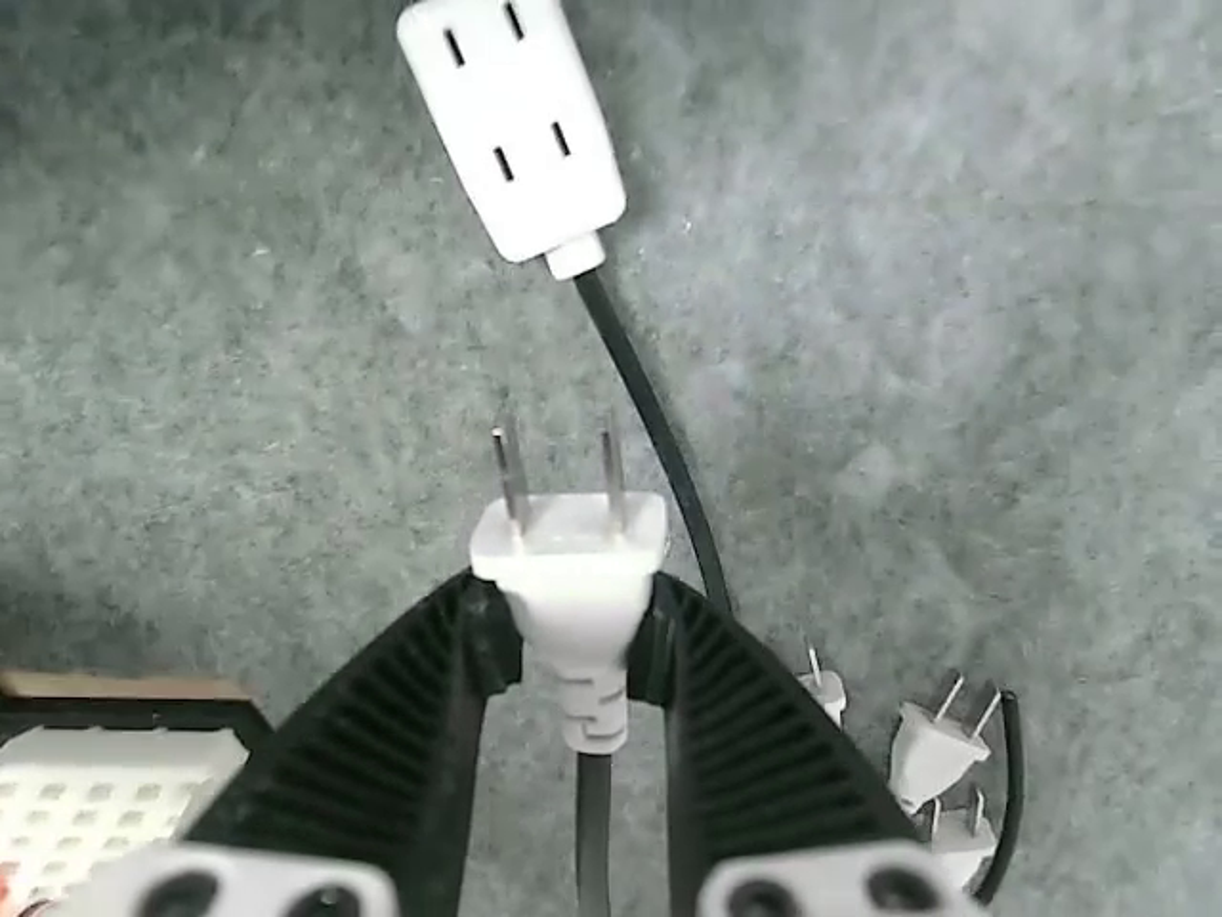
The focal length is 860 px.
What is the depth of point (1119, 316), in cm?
21.5
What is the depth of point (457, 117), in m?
0.169
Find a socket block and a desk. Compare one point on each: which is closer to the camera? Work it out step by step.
Socket block: pixel (512, 125), depth ≈ 17.0 cm
Desk: pixel (993, 344), depth ≈ 21.5 cm
Compare the depths: 17.0 < 21.5
Closer to the camera: socket block
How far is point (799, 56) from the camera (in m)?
0.189
